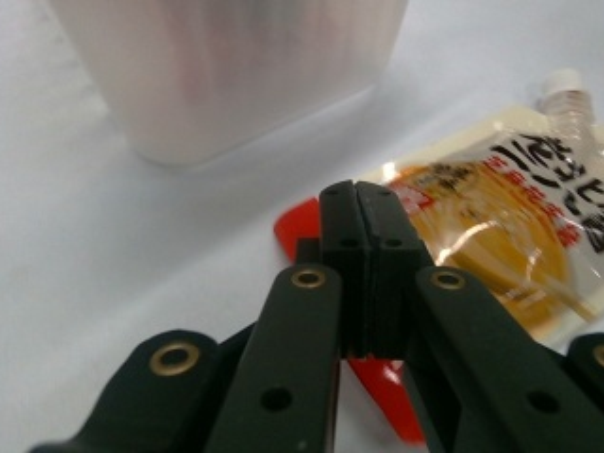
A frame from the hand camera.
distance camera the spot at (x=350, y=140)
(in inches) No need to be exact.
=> That's 7 inches.
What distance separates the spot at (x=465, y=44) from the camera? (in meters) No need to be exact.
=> Estimated at 0.23 meters.
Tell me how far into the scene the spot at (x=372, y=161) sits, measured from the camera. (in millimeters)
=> Approximately 179 millimeters.
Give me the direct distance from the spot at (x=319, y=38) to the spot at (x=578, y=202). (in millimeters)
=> Estimated: 117 millimeters.
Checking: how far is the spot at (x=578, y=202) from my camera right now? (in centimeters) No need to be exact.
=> Close to 15 centimeters.
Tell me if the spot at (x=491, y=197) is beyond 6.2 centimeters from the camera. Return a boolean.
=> True
